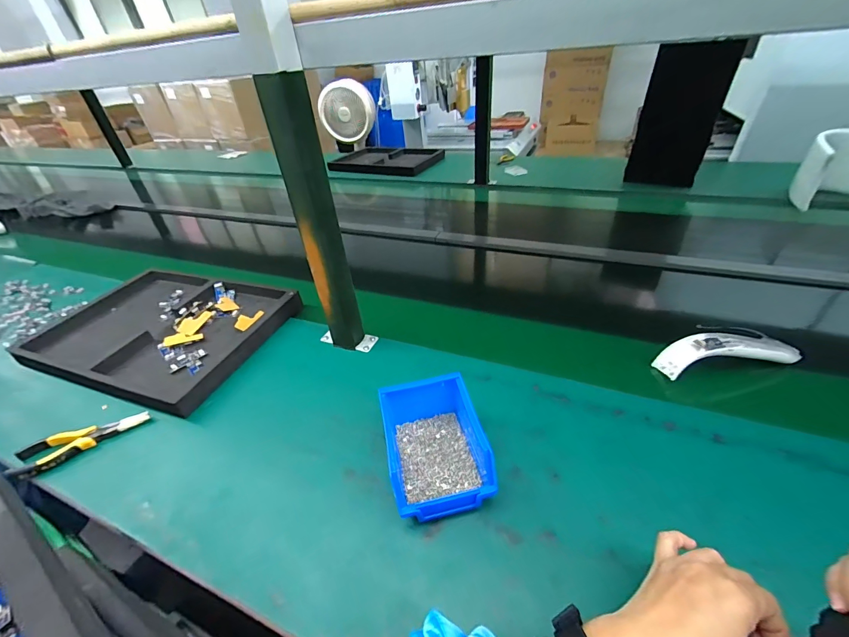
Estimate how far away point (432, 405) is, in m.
0.396
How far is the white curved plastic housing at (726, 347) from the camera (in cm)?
55.2
